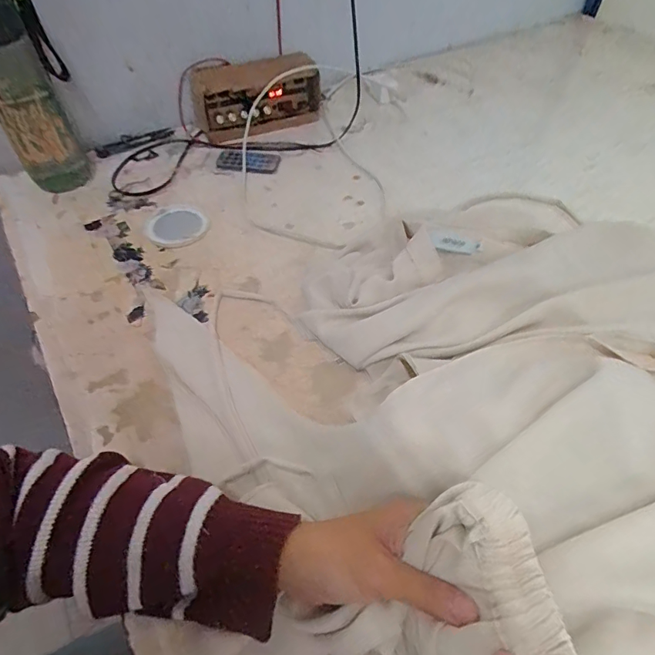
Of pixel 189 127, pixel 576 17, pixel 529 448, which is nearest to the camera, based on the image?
pixel 529 448

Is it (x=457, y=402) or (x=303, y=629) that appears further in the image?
(x=457, y=402)

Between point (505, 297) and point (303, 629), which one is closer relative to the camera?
point (303, 629)

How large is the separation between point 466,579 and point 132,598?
204 millimetres

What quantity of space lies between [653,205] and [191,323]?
596 mm

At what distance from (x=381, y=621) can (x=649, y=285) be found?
1.148 feet

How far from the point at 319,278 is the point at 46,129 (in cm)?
38.4

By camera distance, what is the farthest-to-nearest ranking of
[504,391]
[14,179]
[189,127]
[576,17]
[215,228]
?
[576,17] → [189,127] → [14,179] → [215,228] → [504,391]

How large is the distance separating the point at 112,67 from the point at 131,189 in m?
0.170

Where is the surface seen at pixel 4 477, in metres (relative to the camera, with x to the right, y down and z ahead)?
(-0.201, 0.093, 0.276)

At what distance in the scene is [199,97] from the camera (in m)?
0.635

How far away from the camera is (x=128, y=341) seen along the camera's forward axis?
17.01 inches

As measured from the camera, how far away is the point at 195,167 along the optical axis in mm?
605

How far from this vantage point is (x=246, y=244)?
516mm

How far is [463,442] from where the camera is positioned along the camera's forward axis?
297mm

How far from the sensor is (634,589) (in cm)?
23.0

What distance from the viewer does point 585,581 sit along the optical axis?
0.777 feet

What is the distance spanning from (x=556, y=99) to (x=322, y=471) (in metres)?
0.772

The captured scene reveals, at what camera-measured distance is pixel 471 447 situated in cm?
29.5

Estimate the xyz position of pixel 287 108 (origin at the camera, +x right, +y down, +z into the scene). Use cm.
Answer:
(-6.2, -33.5, 67.6)

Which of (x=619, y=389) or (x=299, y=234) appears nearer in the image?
(x=619, y=389)

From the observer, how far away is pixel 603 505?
0.856 ft

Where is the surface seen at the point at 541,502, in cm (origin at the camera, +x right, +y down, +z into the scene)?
(13.1, 10.7, 27.0)
